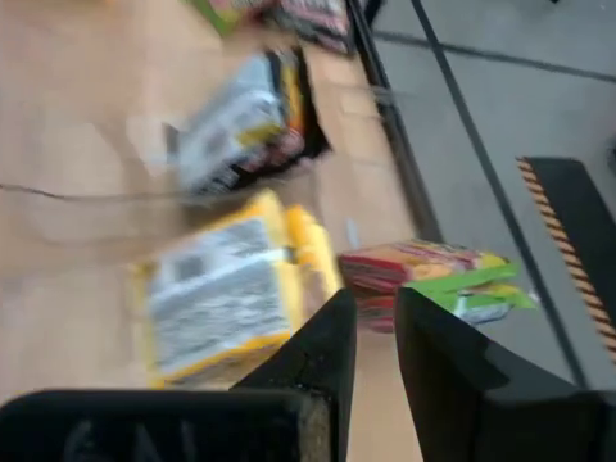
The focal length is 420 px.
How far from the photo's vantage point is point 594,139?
2.260m

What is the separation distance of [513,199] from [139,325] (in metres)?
1.847

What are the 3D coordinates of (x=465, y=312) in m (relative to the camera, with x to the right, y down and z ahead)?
(0.122, 0.063, 0.313)

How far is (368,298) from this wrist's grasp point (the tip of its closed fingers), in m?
0.264

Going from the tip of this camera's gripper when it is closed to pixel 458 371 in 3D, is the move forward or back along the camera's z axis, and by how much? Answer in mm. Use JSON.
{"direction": "back", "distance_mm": 45}

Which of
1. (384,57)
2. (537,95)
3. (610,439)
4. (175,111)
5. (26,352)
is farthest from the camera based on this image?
(537,95)

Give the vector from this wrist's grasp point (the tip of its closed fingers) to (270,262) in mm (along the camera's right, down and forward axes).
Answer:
(-45, 4, 207)

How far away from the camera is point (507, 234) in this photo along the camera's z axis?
1.731 m

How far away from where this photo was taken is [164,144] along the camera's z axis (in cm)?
45.1

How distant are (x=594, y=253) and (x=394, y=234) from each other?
183.0 cm

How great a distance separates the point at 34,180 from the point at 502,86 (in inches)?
93.39

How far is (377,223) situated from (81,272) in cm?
30.6

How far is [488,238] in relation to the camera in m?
1.689

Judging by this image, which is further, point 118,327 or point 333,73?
point 333,73

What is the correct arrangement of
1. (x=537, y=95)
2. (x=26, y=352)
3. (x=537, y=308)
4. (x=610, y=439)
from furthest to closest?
(x=537, y=95) → (x=537, y=308) → (x=26, y=352) → (x=610, y=439)

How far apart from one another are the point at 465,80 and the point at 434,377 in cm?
235.4

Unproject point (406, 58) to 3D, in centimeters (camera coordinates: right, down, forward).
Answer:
(49.5, -86.6, 205.8)

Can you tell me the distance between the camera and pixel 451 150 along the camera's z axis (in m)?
1.854

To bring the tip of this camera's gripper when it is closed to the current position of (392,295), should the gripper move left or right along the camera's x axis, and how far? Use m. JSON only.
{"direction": "right", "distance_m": 0.051}

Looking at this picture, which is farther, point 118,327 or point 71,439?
point 118,327

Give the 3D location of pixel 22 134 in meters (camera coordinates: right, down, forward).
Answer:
(-0.272, -0.092, 0.411)

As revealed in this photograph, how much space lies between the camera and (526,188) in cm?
190.4

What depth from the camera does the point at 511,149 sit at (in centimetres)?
199.8

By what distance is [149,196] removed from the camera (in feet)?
1.377

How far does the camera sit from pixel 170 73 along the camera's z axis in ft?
1.634

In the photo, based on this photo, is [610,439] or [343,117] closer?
[610,439]

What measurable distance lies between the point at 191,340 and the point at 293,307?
8.1cm
